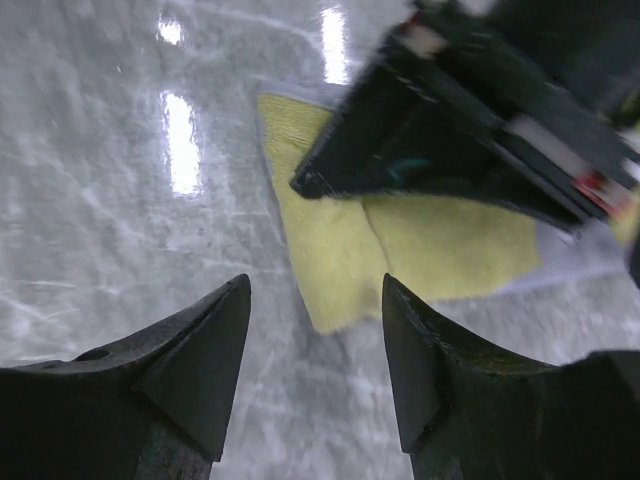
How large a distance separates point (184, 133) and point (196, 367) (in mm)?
156

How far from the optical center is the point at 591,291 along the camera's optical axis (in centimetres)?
23.9

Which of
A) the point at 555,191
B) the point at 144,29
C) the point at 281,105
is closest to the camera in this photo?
the point at 555,191

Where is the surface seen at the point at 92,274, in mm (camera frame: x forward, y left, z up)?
(214, 129, -20)

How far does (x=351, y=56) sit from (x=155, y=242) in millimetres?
149

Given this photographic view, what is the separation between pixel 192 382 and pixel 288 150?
0.398ft

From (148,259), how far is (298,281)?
8.4cm

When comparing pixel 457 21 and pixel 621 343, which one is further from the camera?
pixel 621 343

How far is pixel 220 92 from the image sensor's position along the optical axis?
21.3 cm

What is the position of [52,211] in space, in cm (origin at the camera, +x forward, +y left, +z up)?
(21.0, 14.9, 1.4)

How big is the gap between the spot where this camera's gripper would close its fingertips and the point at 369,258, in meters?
0.065

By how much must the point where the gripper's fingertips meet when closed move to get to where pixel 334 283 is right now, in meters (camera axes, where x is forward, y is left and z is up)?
(0.055, -0.009, -0.005)

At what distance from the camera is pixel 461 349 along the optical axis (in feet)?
0.262

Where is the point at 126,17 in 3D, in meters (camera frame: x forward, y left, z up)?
(0.206, 0.107, 0.117)

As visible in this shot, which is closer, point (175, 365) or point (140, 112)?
point (175, 365)

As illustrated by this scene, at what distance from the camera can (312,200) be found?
19.0 cm

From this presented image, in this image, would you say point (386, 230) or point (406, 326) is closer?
point (406, 326)

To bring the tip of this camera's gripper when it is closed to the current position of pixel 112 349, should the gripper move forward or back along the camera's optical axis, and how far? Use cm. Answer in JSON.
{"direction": "back", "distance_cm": 6.7}

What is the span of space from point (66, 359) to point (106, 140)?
0.123 metres

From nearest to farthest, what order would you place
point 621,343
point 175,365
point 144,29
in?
1. point 175,365
2. point 144,29
3. point 621,343

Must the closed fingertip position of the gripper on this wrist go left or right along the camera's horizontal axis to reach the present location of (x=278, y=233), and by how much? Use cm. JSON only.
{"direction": "left", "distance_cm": 2.2}

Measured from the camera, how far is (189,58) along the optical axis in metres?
0.210

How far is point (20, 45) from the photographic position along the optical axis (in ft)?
0.666

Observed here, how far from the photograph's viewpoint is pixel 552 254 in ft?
0.754

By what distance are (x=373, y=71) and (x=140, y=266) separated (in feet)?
0.531

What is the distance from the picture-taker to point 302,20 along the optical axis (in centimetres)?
21.4

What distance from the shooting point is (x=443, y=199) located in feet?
0.708
